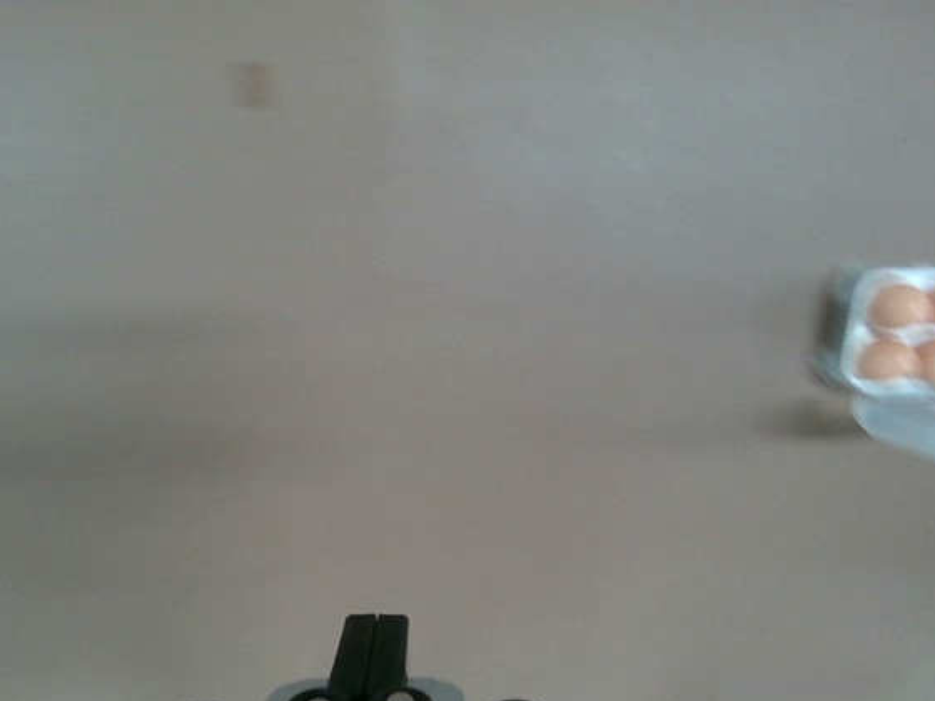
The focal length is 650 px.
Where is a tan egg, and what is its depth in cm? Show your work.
Position in the image: (900, 304)
Edge pixels: (895, 284), (904, 327)
Span in pixels = sqrt((904 - 895)**2 + (327 - 284)**2) = 44 px
Real span ~ 3.6 cm
Depth = focal length * real span / span in pixels = 650 * 3.6 / 44 = 53.2 cm
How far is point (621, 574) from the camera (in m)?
0.61
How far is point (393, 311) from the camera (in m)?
0.52
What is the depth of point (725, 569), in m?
0.62
